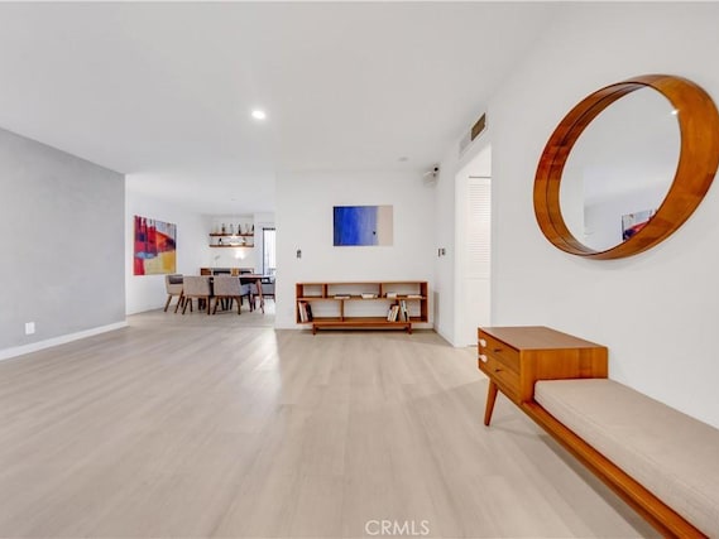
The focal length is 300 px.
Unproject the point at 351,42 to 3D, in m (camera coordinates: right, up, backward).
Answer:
(-0.05, 1.48, -1.94)

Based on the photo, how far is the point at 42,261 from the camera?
12.1 feet

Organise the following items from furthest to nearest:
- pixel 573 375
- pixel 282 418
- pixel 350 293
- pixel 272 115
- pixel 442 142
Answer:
pixel 350 293 → pixel 442 142 → pixel 272 115 → pixel 282 418 → pixel 573 375

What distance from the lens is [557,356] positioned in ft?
4.55

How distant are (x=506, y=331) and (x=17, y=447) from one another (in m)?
2.83

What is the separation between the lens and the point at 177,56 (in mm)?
2085

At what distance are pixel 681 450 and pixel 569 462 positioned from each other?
32.1 inches

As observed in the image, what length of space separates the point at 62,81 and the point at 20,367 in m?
2.73

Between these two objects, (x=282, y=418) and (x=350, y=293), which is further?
(x=350, y=293)

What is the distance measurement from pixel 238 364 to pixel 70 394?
1247mm

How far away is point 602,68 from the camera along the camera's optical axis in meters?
1.44

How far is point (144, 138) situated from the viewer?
348 cm

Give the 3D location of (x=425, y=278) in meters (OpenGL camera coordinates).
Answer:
(1.03, -0.13, -4.67)

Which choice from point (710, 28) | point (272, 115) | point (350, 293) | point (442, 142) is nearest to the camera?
point (710, 28)

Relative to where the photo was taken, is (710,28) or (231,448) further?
(231,448)

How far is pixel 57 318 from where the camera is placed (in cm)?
389

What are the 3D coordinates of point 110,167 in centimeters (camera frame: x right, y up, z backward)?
(-376, 155, -457)

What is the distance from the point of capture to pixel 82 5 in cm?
169

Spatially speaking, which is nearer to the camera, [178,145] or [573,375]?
[573,375]

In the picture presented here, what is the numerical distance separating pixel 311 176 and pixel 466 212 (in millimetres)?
2451

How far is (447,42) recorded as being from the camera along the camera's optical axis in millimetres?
1943

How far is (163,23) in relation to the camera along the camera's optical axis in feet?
5.94

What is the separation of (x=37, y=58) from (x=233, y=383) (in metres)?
2.77
